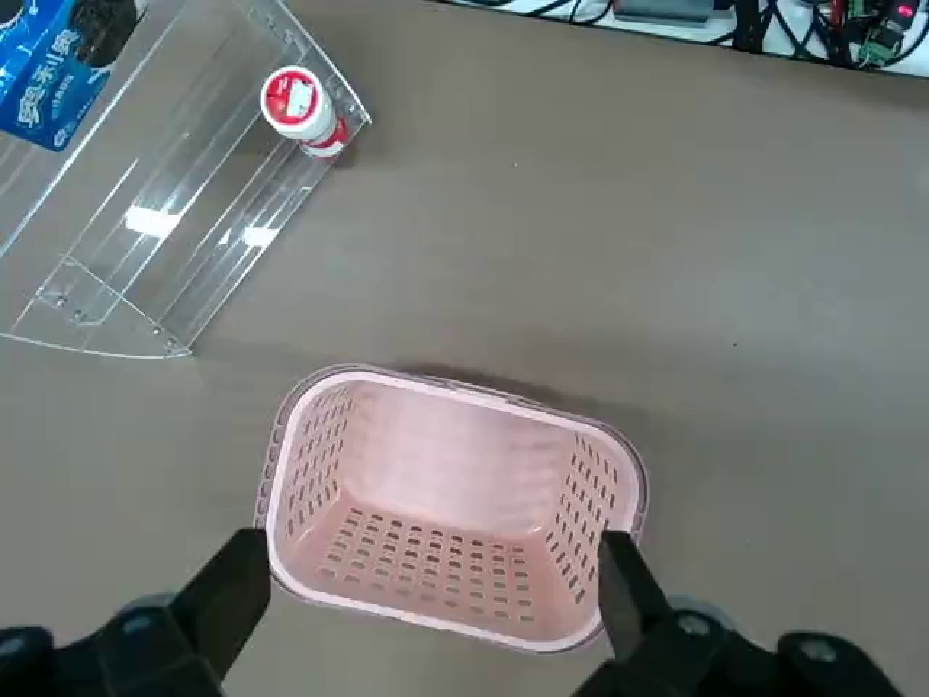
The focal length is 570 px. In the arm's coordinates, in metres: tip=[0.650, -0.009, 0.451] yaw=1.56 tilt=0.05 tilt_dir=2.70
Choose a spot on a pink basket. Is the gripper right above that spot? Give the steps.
Pink basket: pixel (452, 392)
Spot straight below the gripper: (454, 392)
Gap right in the picture ≈ -0.002 m
Gap up in the picture ≈ 0.000 m
Picture right, in the arm's axes = (cos(yaw), sin(yaw)) = (cos(1.56), sin(1.56)) = (0.011, 1.000)
Picture up, in the arm's axes = (-sin(yaw), cos(yaw)) = (-1.000, 0.011)
Move = gap right × picture right + gap up × picture up = -0.002 × (0.011, 1.000) + 0.000 × (-1.000, 0.011) = (0.000, -0.002) m
Goal = tip + move = (0.650, -0.009) + (0.000, -0.002) = (0.650, -0.011) m
Length of the move = √(0.000² + (-0.002)²) = 0.002 m
Lined up (within 0.02 m)? 0.002 < 0.02, so yes
